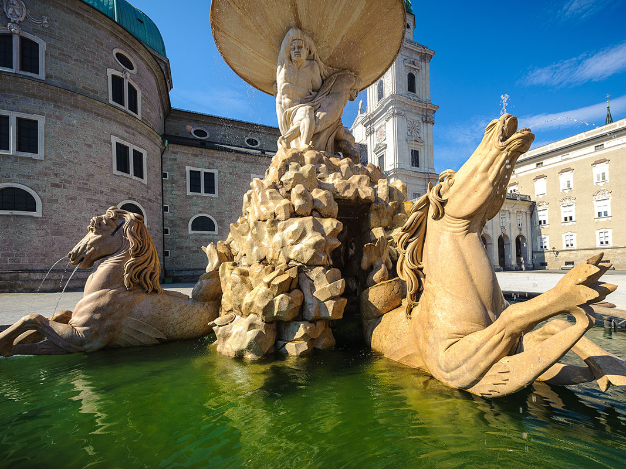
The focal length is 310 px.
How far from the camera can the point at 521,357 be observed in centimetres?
209

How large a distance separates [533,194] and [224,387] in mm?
41475

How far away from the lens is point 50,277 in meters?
12.9

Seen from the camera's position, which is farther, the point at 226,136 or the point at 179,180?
the point at 226,136

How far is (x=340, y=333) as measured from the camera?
14.8ft

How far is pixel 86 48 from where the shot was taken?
14704 mm

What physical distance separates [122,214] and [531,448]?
495 cm

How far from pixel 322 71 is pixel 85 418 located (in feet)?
19.9

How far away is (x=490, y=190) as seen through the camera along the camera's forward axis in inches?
94.5

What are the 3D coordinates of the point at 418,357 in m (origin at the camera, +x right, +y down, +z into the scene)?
(1.04, 1.22, 3.02)

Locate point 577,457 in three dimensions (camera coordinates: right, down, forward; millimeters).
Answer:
(1534, 1297, 1760)

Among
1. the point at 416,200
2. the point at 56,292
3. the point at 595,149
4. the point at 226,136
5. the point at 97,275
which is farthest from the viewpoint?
the point at 595,149

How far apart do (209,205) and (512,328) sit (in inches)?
795

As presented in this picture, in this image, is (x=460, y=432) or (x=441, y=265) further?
(x=441, y=265)

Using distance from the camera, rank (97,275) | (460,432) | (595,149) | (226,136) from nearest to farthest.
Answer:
(460,432) → (97,275) → (226,136) → (595,149)

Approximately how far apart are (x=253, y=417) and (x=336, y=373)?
41.0 inches

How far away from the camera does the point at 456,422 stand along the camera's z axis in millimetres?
2138

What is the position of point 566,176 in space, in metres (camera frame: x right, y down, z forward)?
(26.58, -6.07, 31.76)

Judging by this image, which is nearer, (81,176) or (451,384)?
(451,384)

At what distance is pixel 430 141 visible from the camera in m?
31.0

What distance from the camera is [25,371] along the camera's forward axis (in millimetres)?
3461

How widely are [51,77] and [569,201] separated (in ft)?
138

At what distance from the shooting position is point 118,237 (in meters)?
4.21
